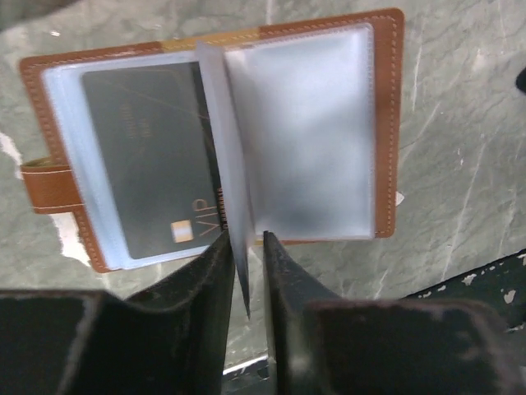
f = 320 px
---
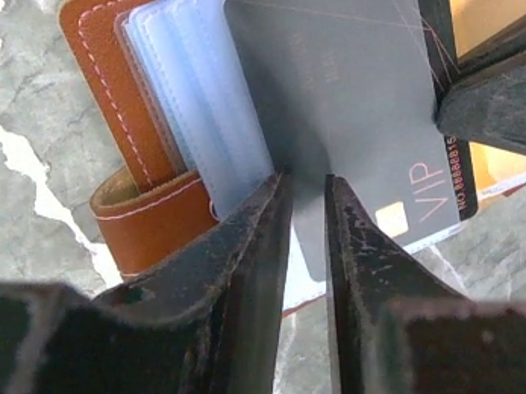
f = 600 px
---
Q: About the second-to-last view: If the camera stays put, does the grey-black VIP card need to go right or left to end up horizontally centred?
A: right
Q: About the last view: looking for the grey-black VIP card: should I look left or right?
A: right
